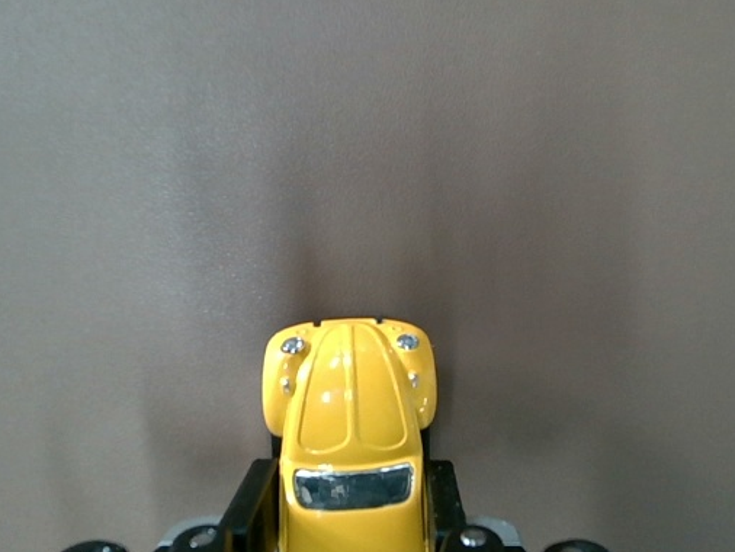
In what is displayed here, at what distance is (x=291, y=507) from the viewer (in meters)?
0.137

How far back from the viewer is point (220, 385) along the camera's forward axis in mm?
170

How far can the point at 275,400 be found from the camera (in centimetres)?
15.0

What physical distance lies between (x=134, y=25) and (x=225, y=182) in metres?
0.050

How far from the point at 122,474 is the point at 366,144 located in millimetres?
123

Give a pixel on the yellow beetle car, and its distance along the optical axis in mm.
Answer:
(350, 467), 138 mm

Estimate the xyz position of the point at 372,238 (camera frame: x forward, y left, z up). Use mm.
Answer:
(169, -2, 11)

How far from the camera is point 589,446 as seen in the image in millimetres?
180

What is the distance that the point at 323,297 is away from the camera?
0.556ft

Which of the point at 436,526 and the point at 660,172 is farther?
the point at 660,172

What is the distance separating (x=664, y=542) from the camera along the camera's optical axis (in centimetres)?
18.5

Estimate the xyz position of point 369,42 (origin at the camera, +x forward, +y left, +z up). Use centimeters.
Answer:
(16.3, -0.1, 6.8)

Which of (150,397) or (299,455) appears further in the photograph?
(150,397)

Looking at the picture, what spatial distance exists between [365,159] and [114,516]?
132 mm

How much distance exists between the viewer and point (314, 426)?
14.2 cm

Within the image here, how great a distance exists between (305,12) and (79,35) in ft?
0.207

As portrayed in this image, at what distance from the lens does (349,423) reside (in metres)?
0.141
